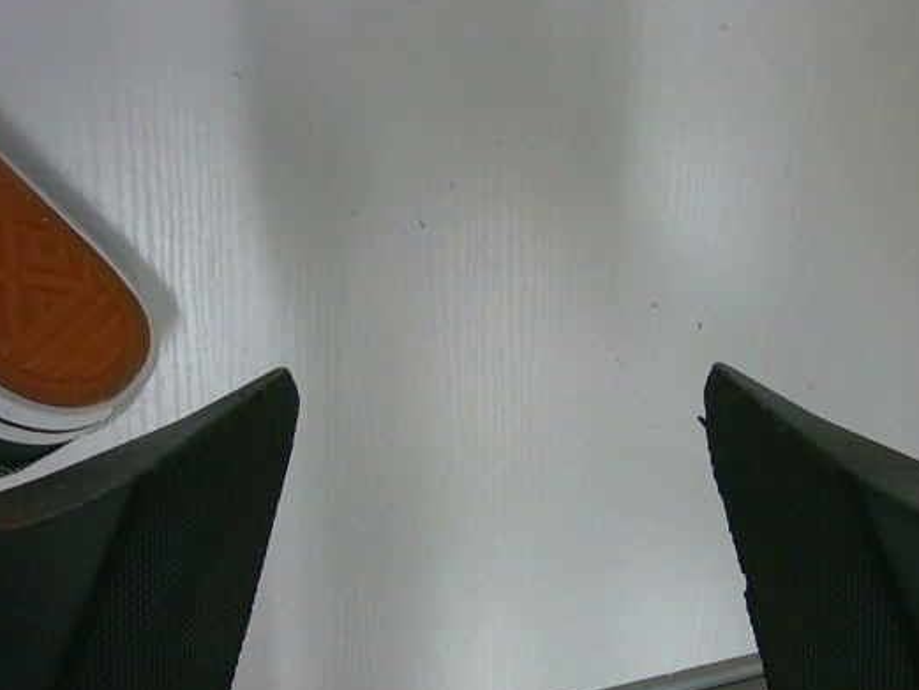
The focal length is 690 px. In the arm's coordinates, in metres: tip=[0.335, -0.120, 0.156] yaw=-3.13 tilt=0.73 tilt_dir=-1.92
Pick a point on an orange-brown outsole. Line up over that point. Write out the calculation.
Orange-brown outsole: at (27, 304)
Spot straight below the gripper: (392, 270)
Error right in the image ≈ -0.118 m
Error up in the image ≈ 0.005 m, ignoring height (the point only appears below the landing spot because of the viewpoint)
Image right, in the arm's axes = (cos(yaw), sin(yaw)) = (cos(-3.13), sin(-3.13)) = (-1.000, -0.012)
Image up, in the arm's axes = (-sin(yaw), cos(yaw)) = (0.012, -1.000)
Move = error right × image right + error up × image up = -0.118 × (-1.000, -0.012) + 0.005 × (0.012, -1.000) = (0.118, -0.004) m
Goal = tip + move = (0.335, -0.120) + (0.118, -0.004) = (0.453, -0.124) m
Distance to move = √(0.118² + (-0.004)²) = 0.118 m
Lined up before moving (within 0.02 m)? 0.118 ≥ 0.02, so no
